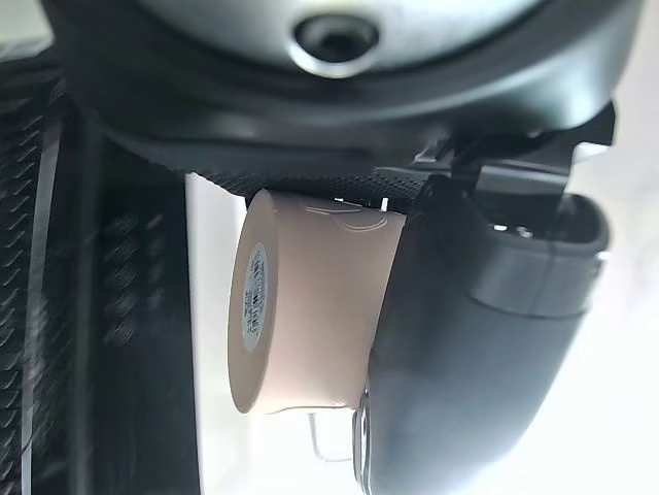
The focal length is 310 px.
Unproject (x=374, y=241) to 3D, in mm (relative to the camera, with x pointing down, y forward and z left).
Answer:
(-5, 96, -9)

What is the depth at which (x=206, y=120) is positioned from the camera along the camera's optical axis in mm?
50

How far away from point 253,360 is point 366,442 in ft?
0.135

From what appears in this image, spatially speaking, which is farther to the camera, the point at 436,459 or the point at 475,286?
the point at 436,459

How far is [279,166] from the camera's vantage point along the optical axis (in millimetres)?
63

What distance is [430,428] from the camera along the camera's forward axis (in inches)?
2.99

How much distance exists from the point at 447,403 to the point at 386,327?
21mm

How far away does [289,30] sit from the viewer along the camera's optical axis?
40mm

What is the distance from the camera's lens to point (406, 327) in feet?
0.231

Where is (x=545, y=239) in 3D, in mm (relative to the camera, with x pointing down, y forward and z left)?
(-3, 54, -34)

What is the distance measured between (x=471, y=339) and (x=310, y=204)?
0.197 feet

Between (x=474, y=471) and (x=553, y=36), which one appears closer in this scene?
(x=553, y=36)

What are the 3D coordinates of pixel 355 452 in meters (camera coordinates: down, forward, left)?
(0.063, 0.102, -0.004)

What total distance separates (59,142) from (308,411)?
35.3 centimetres

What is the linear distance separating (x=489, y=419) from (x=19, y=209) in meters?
0.398

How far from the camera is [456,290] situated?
6.0 centimetres

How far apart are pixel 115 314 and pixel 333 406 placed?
24.1 cm

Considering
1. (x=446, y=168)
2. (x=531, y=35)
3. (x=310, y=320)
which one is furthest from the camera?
(x=310, y=320)

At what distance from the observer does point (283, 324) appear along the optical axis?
8.3 cm

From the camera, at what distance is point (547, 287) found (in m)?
0.056

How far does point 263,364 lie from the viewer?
0.285ft

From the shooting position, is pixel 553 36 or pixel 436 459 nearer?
pixel 553 36

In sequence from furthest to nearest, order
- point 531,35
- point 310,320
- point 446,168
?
point 310,320 > point 446,168 > point 531,35
